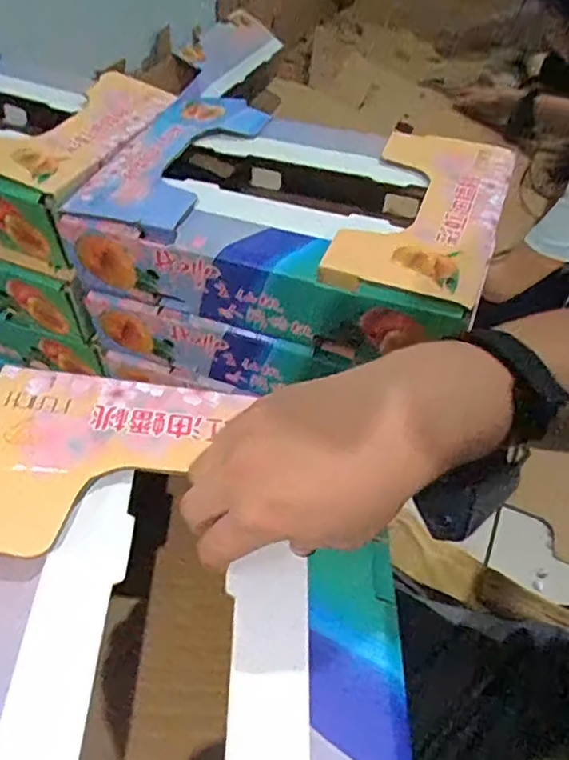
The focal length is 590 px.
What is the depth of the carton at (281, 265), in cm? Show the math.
Edges: (62, 207), (483, 282)
Physical size ≈ 44.6 cm
Size in pixels = √((483 − 62)² + (282 − 207)²) = 428 px
Depth = focal length × physical size ÷ size in pixels = 590 × 44.6 ÷ 428 = 61.5 cm
